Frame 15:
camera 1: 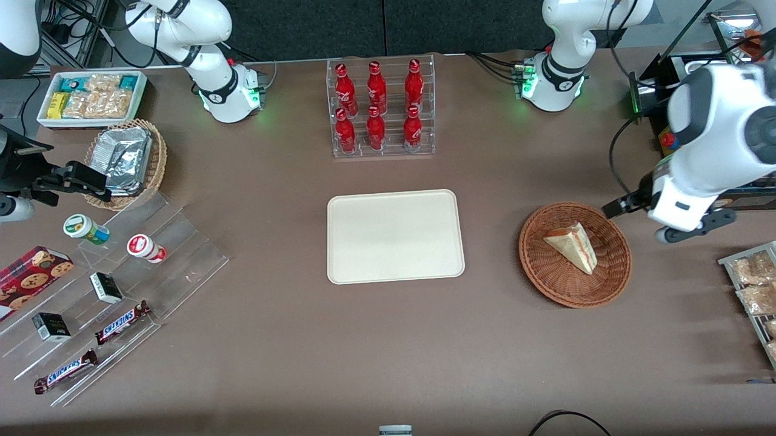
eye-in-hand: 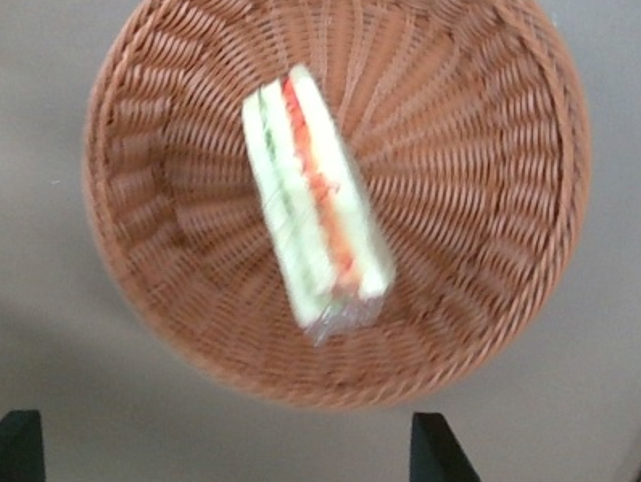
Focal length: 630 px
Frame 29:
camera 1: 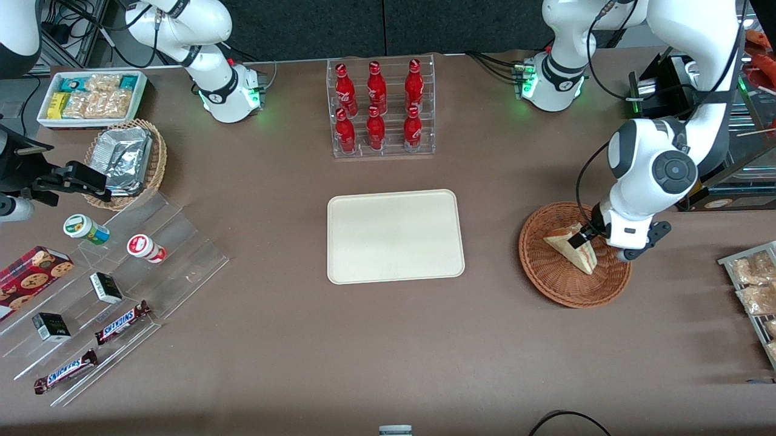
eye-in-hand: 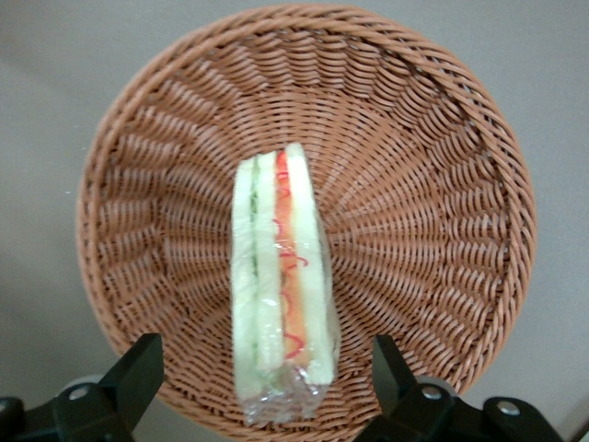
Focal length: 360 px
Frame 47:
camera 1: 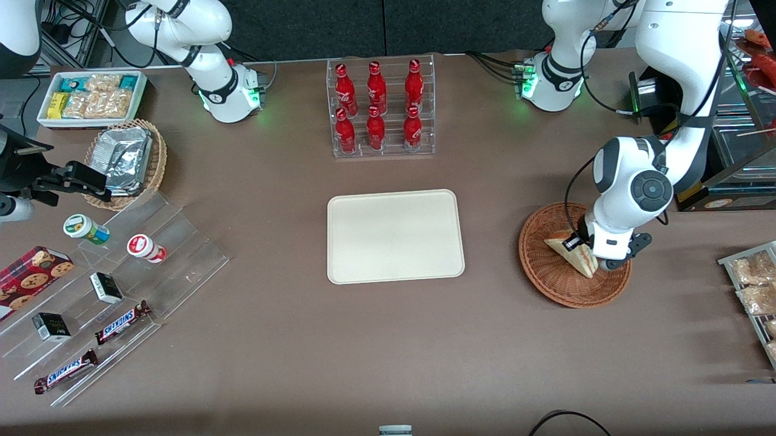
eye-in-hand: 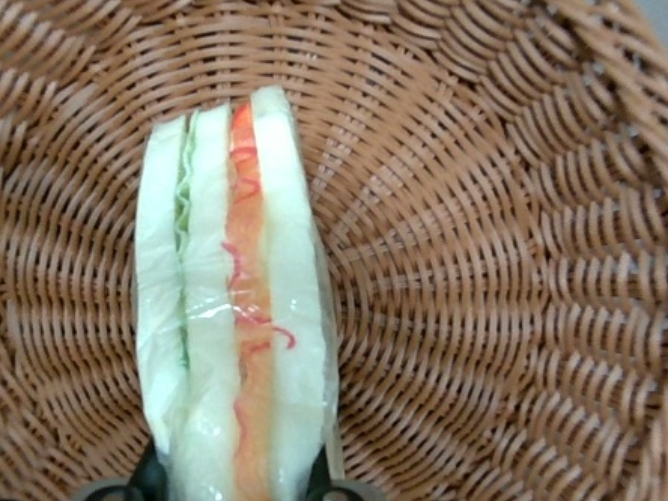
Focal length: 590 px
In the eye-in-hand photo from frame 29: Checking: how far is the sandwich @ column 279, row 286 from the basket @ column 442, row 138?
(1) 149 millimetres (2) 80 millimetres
1
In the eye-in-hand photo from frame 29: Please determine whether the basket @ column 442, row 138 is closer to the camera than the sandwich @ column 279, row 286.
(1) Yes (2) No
2
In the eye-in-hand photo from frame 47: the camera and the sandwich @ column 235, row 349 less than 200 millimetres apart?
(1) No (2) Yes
2
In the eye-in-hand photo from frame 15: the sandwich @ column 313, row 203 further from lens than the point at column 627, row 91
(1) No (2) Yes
1
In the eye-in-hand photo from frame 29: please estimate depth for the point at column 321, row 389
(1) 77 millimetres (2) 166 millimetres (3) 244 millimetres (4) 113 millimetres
2
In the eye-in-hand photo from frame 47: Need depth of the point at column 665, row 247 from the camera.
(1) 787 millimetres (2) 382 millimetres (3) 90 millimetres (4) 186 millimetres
4
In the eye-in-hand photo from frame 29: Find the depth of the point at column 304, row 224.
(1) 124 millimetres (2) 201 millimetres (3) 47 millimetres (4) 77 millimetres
2
